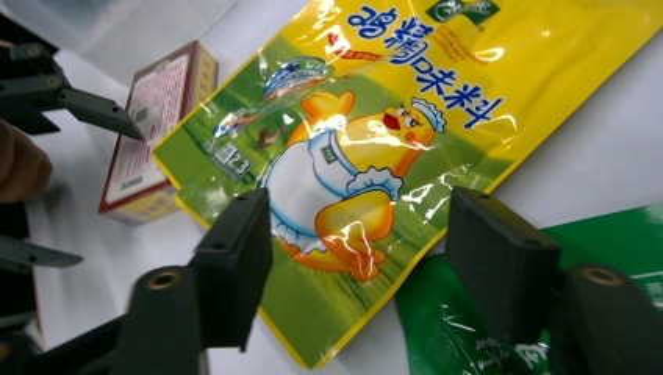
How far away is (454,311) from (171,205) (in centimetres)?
16.1

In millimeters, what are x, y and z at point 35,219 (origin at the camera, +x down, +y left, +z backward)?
(26, 236, -269)

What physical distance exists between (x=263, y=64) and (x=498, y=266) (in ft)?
0.520

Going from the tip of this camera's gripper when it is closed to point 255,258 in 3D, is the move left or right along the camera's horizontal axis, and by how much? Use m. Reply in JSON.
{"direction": "left", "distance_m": 0.027}

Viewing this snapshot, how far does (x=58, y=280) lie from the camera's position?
0.222m

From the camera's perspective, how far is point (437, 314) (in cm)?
11.4

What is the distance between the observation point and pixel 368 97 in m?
0.148

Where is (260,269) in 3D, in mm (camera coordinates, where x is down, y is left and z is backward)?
(21, 18, -85)

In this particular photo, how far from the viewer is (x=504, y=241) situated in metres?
0.068

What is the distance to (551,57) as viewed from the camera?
0.141 m

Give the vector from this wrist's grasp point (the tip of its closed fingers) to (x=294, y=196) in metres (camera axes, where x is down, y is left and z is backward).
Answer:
(-0.003, 0.024, -0.027)

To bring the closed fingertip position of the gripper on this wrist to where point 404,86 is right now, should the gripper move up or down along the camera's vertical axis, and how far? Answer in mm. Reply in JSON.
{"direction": "up", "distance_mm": 50}

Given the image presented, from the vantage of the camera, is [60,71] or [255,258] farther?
[60,71]

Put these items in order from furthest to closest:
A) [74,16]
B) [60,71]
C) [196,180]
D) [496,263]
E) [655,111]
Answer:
[74,16] → [60,71] → [196,180] → [655,111] → [496,263]

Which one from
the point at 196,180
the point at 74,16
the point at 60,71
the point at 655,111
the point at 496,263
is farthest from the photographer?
the point at 74,16

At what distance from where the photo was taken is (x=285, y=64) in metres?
0.181

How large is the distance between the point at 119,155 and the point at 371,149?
0.548ft

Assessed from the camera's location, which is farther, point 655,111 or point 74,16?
point 74,16

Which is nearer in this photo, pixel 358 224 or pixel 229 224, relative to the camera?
pixel 229 224

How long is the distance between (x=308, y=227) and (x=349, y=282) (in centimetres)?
2.6

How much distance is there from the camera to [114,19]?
9.78 inches

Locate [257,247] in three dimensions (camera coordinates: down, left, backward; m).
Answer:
(0.015, 0.018, -0.082)

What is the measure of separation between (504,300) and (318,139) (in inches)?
3.80

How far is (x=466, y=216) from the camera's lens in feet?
0.276

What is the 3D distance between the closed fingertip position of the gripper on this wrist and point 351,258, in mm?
27

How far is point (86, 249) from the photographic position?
224 mm

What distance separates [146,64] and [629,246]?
1.031 ft
